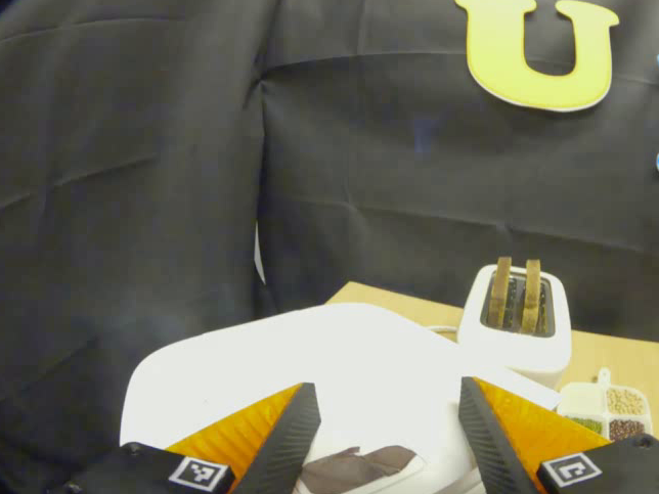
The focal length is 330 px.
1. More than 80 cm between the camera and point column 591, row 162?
no
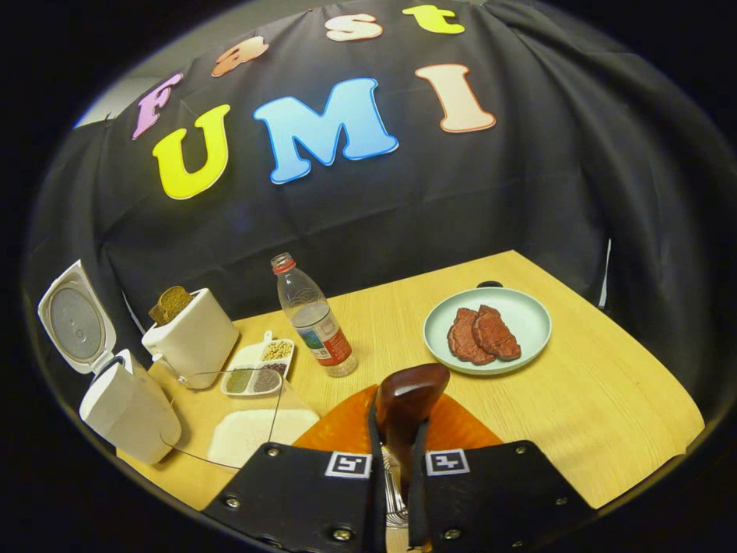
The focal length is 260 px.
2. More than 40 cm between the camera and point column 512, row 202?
yes
